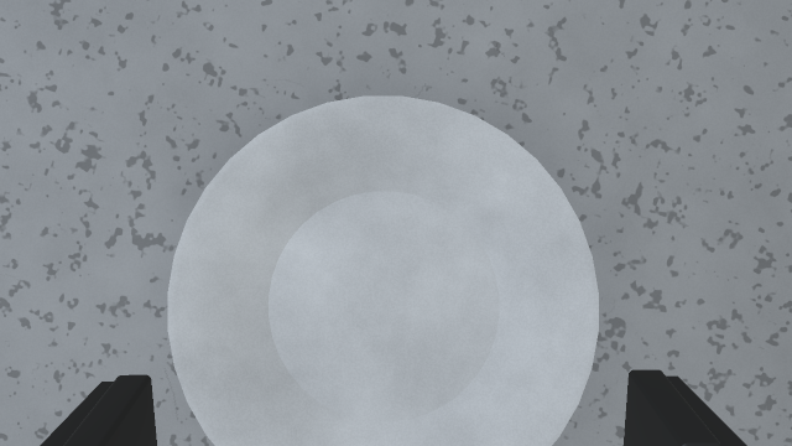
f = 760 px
### Which of pixel column 751, row 207 and pixel column 517, row 196 is closer to the fingertips of the robot arm? Tell me briefly.
Pixel column 517, row 196.

### Move the end effector until it points at pixel column 426, row 140 — how far in each direction, sideways and vertical? Answer in a sentence.
Translate 0.6 inches right and 1.1 inches up.

### How far forward of the tool tip is the plate located at column 383, row 286, along the tool axis? Tell me briefly.
Approximately 6.8 inches.

